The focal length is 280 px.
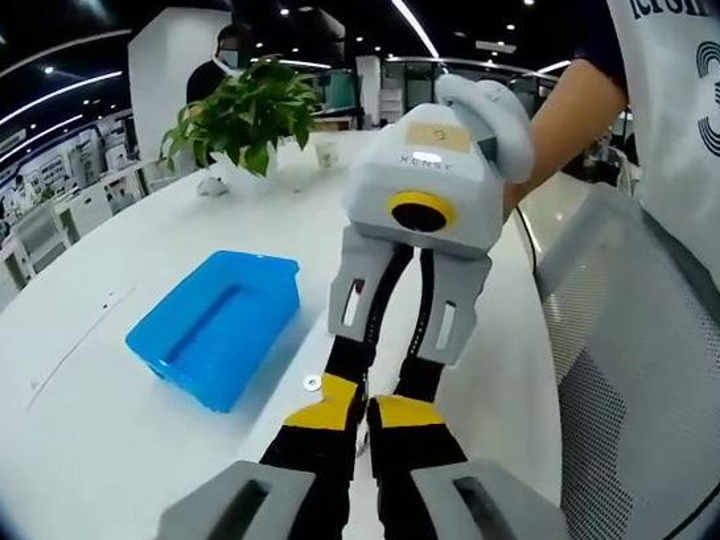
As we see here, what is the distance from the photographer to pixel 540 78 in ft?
12.70

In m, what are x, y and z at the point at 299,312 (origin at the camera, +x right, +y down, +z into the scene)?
(-0.067, 0.046, 0.298)

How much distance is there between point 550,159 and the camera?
180mm

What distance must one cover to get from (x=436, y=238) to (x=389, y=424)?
0.09 m

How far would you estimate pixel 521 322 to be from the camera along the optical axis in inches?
10.35

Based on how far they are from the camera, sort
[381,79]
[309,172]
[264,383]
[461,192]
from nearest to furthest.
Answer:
[461,192] → [264,383] → [309,172] → [381,79]

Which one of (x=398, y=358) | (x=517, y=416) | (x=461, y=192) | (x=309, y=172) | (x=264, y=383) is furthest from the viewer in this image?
(x=309, y=172)

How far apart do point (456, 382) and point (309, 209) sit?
426 mm

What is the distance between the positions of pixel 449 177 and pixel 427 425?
84 mm

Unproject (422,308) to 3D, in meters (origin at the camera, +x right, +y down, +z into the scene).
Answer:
(0.035, 0.021, 0.152)

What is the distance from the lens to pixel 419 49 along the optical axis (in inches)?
172.00

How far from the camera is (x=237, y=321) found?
281mm

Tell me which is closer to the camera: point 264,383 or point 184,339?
point 264,383

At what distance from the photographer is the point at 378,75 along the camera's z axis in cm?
512.1

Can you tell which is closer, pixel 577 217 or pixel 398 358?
pixel 398 358

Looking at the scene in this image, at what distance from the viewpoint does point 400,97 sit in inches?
208.07

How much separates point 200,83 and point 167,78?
2.27 meters

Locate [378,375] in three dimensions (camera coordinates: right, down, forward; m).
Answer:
(0.016, 0.091, 0.228)

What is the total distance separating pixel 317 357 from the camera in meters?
0.25

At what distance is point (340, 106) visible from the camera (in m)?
1.56

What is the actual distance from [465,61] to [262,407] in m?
6.52

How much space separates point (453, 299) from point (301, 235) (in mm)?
343

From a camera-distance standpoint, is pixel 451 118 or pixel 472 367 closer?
pixel 451 118
